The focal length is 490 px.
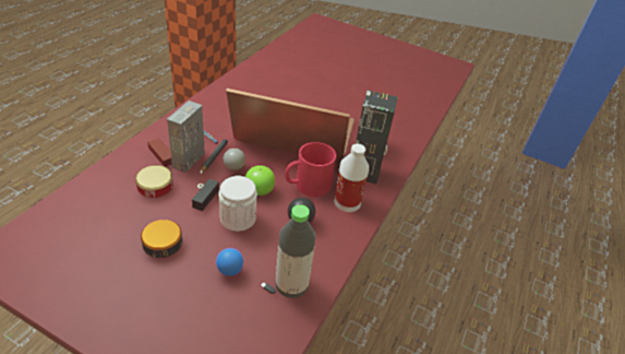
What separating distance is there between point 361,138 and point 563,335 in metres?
1.479

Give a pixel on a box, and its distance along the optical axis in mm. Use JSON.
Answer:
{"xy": [375, 129], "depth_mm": 1180}

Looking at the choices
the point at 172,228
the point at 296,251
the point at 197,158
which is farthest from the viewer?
the point at 197,158

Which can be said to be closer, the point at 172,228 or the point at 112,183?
the point at 172,228

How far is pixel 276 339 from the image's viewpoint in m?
0.936

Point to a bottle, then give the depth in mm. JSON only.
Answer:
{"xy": [351, 180], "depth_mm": 1137}

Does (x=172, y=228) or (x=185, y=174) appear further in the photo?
(x=185, y=174)

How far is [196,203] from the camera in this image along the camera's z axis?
114.7cm

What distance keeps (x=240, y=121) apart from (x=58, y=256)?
533 mm

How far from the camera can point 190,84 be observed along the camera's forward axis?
2594 millimetres

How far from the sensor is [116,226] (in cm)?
110.0

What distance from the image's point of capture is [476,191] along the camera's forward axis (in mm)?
2688

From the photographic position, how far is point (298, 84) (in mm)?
1623

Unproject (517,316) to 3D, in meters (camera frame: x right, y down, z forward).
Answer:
(0.885, 0.600, 2.110)

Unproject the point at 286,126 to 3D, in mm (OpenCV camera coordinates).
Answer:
(-69, -132, 1261)

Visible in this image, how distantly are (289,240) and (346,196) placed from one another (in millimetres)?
305

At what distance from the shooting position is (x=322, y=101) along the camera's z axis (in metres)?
1.564

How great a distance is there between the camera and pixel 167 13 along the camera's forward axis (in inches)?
93.88

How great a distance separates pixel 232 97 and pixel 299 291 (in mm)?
514

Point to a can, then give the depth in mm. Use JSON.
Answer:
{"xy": [154, 181], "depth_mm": 1167}
